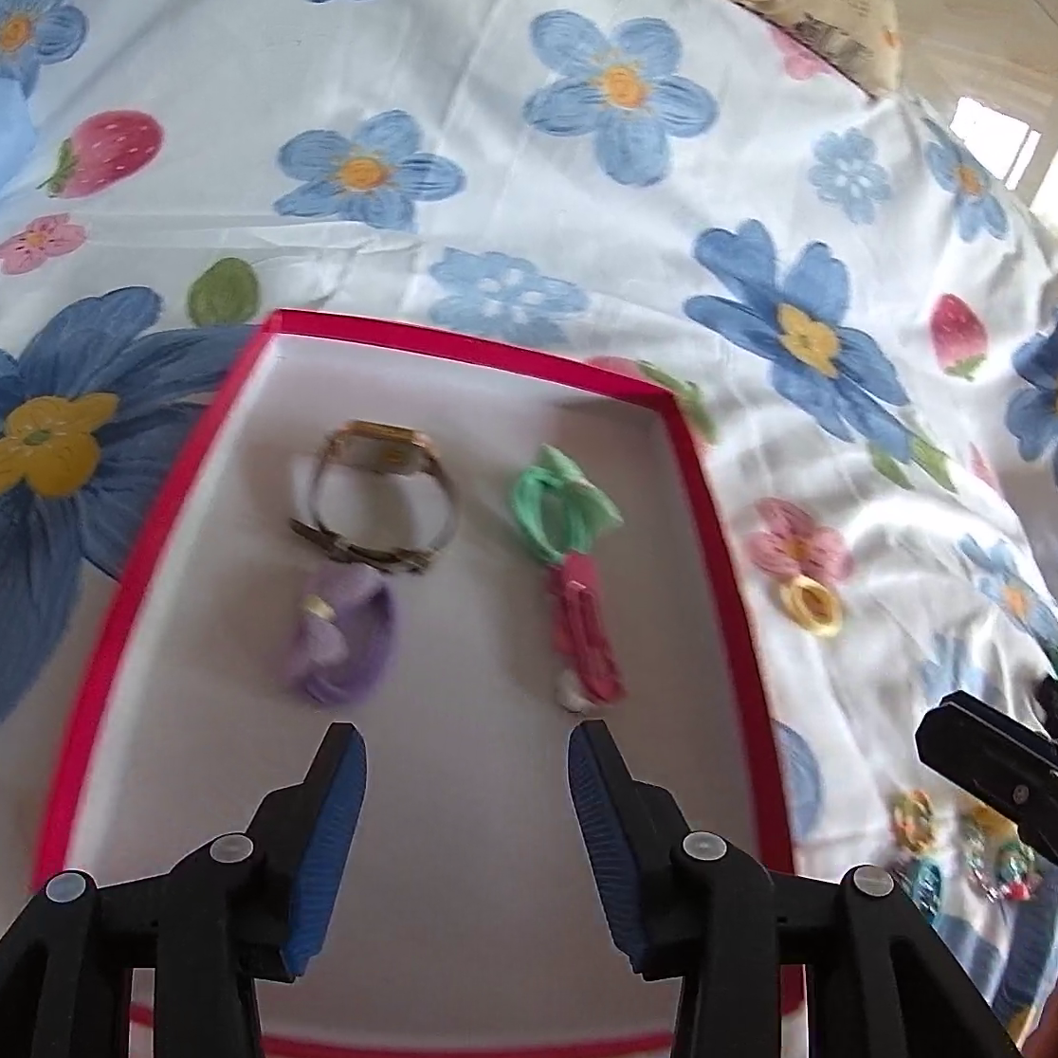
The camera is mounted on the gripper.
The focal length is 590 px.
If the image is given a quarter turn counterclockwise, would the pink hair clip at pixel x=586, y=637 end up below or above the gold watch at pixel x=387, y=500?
Above

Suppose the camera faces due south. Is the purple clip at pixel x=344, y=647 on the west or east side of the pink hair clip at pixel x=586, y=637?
East

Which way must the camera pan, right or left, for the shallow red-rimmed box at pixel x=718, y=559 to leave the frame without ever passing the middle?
Left

